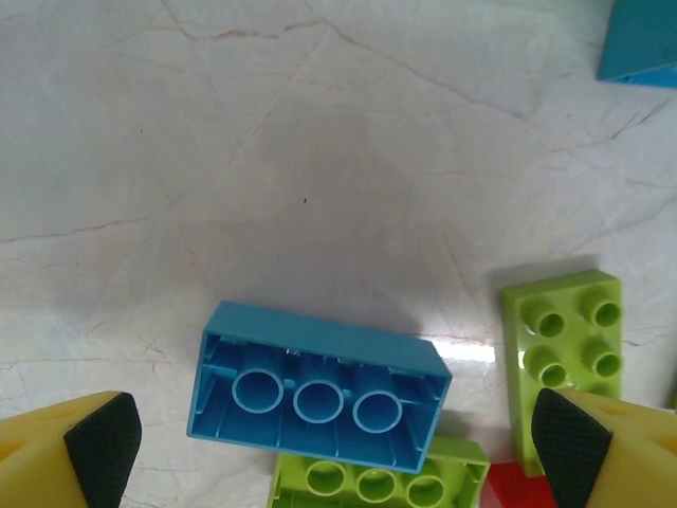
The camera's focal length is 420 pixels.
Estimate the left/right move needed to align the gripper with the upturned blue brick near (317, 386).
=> 0.5 centimetres left.
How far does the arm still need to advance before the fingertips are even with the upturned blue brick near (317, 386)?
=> 1.9 centimetres.
